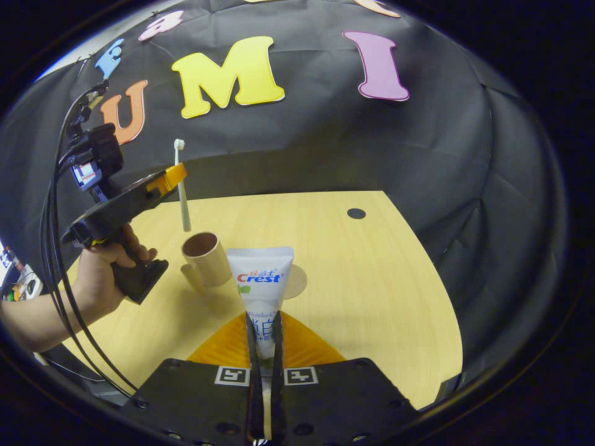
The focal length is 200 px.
What's the camera's distance to the white toothpaste tube located at (260, 279)?
(A) 11.5 cm
(B) 7.2 cm
(A) 11.5 cm
Can you see whether the point at (405, 135) or the point at (149, 323) is farther from the camera?
(A) the point at (405, 135)
(B) the point at (149, 323)
(A) the point at (405, 135)
Which is nearest the camera out of the brown cylindrical cup located at (206, 257) and the point at (242, 235)?
(A) the point at (242, 235)
(B) the brown cylindrical cup located at (206, 257)
(B) the brown cylindrical cup located at (206, 257)
What is the depth value of the point at (401, 287)?
(A) 33.6 cm
(B) 20.6 cm
(A) 33.6 cm
The point at (401, 332) is it farther from camera than the point at (273, 243)?
(A) No
(B) Yes
(A) No
